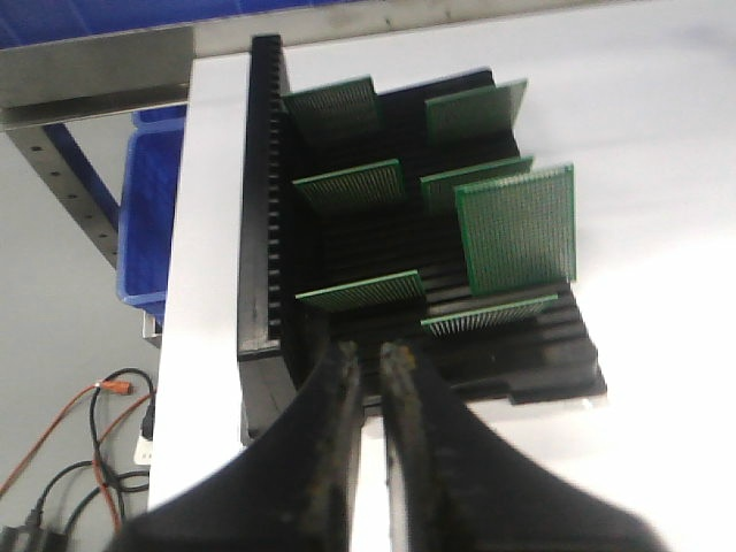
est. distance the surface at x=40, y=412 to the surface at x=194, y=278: 97.1 cm
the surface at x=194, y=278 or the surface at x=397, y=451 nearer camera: the surface at x=397, y=451
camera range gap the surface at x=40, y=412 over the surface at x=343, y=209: 77.2 cm
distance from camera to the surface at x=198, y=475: 31.3 cm
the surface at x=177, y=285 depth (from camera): 39.0 cm
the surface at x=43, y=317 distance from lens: 126.6 cm
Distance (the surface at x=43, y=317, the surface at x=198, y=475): 114.3 cm
